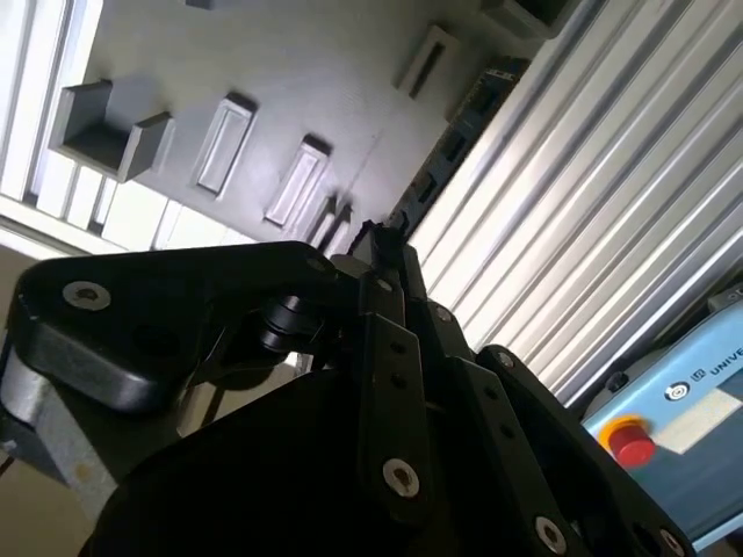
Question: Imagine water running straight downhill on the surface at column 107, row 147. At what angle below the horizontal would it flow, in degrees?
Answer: roughly 85 deg

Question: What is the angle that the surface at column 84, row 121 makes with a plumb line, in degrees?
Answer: roughly 5 deg

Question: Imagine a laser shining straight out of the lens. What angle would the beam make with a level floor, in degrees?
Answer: roughly 61 deg

